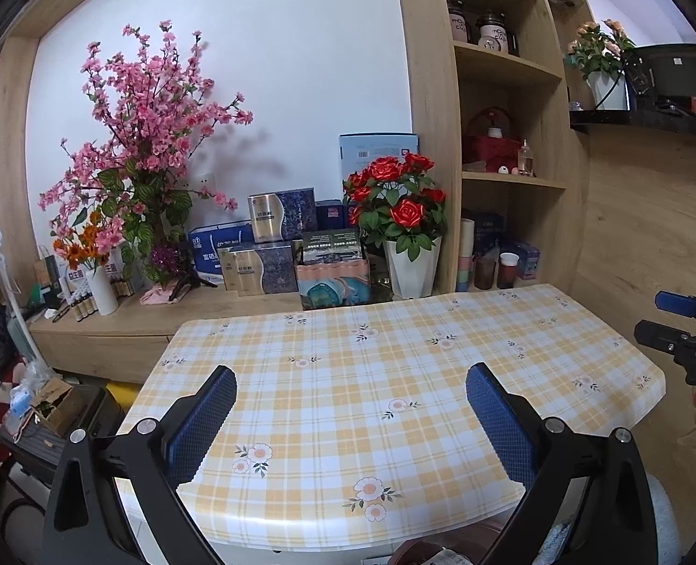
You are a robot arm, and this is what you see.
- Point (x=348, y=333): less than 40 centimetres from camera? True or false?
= false
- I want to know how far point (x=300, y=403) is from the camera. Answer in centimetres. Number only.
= 46.6
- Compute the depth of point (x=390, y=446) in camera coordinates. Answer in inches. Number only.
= 14.7
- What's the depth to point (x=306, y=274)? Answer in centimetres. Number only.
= 76.4
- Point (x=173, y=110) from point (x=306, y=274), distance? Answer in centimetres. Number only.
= 68.8
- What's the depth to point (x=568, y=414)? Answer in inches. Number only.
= 13.9
